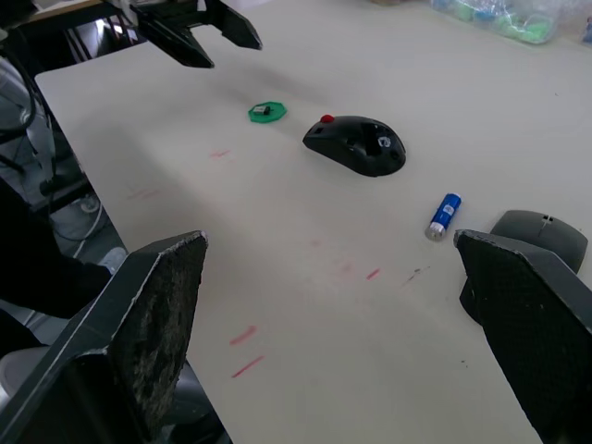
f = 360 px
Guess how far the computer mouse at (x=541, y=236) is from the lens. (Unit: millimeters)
Roughly 238 millimeters.
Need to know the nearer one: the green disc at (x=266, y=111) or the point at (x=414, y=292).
Looks like the point at (x=414, y=292).
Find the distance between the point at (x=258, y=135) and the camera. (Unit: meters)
About 0.418 meters.
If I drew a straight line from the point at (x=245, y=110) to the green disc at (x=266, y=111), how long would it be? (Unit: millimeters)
They're about 41 millimeters apart.
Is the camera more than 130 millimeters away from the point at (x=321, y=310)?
Yes.
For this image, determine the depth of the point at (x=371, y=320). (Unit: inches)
9.2 inches from the camera.
